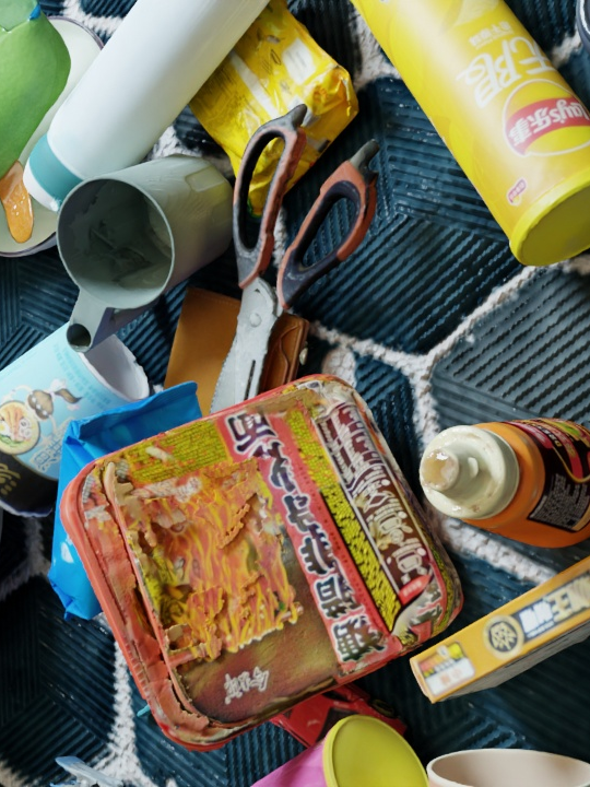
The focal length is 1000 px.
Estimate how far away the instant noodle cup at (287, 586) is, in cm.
56.2
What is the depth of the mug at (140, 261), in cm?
66.5
